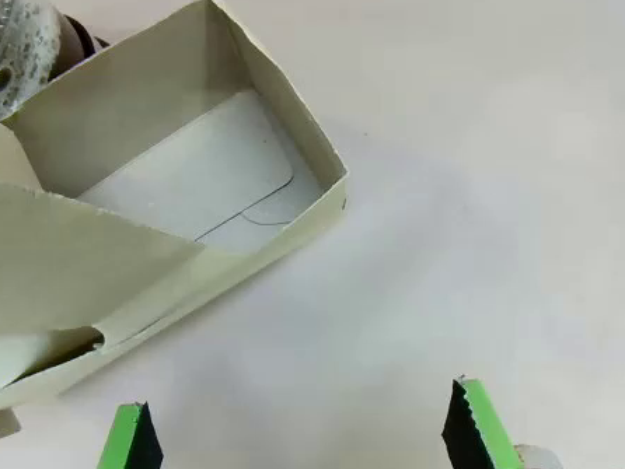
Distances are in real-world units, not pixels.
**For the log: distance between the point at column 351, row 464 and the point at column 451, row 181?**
14.6 centimeters.

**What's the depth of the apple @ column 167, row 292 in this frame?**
I can't answer that: there isn't an apple in the photo.

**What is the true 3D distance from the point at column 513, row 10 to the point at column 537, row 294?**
15.8 centimeters.

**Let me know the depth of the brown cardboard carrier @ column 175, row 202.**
25.0 centimeters.

